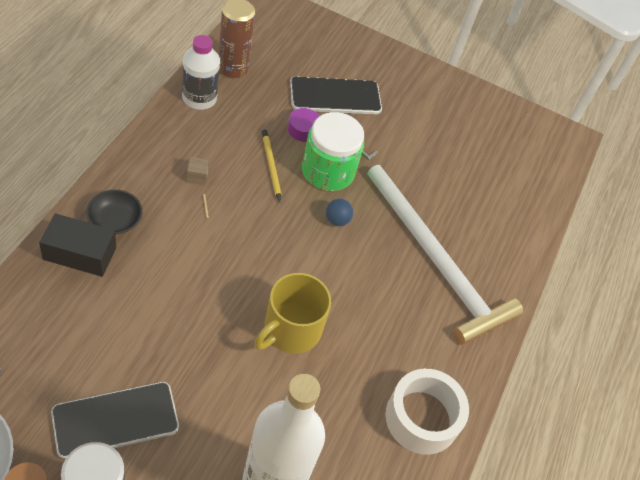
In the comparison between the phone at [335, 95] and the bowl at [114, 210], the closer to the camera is the bowl.
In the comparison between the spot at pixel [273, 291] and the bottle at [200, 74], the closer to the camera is the spot at pixel [273, 291].
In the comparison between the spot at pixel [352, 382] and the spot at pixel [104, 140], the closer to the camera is the spot at pixel [352, 382].
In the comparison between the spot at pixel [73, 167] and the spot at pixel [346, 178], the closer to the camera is the spot at pixel [346, 178].
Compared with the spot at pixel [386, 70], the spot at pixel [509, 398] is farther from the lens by 0.42 meters.
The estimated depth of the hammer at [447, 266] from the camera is 1.26 meters.
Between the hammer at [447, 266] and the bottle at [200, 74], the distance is 0.49 meters.
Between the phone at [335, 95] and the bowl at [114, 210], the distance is 0.43 meters.
